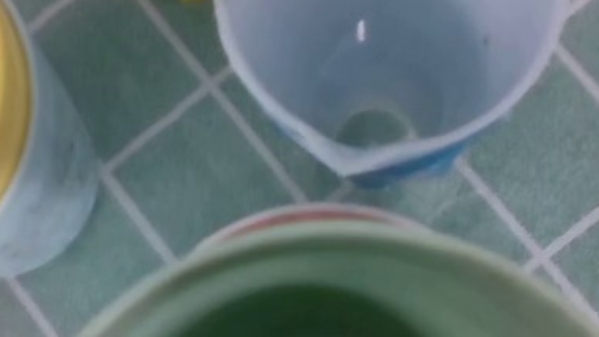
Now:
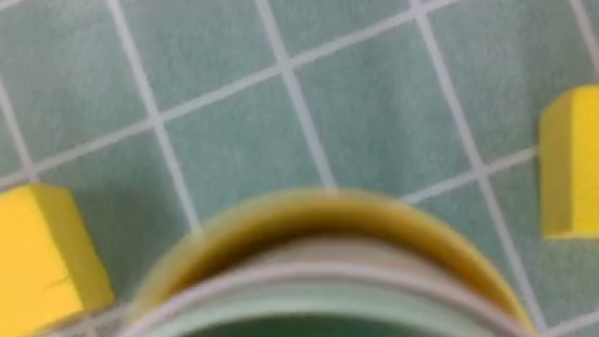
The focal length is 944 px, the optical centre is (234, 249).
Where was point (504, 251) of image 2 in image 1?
[163, 34]
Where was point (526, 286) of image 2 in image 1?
[192, 59]
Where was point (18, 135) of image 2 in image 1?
out of view
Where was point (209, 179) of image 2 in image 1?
out of view
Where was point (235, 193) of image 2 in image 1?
out of view
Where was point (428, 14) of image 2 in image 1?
out of view
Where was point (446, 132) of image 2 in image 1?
out of view
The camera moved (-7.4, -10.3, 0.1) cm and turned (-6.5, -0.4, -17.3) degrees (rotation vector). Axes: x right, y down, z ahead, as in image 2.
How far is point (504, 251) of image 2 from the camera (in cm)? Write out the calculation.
Same point in image 1: (163, 34)
Lens distortion: small
Without the rotation = (163, 34) rotated by (6.5, 0.4, 17.3) degrees = (253, -91)
Shift in y = -91 - 251 = -342 px
Pixels from centre = -91 - 249 = -340 px
Depth = (focal length · move down - pixels from centre · move ahead) / shift = (944 · (-10.3) - (-340) · 0.1) / (-342) = (-9723.2 - (-34)) / (-342) = -9689.2 / (-342) = 28.3 cm
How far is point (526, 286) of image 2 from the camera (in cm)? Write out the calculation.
Same point in image 1: (192, 59)
Lens distortion: small
Without the rotation = (192, 59) rotated by (6.5, 0.4, 17.3) degrees = (274, -57)
Shift in y = -57 - 286 = -343 px
Pixels from centre = -57 - 249 = -306 px
Depth = (focal length · move down - pixels from centre · move ahead) / shift = (944 · (-10.3) - (-306) · 0.1) / (-343) = (-9723.2 - (-30.6)) / (-343) = -9692.6 / (-343) = 28.3 cm
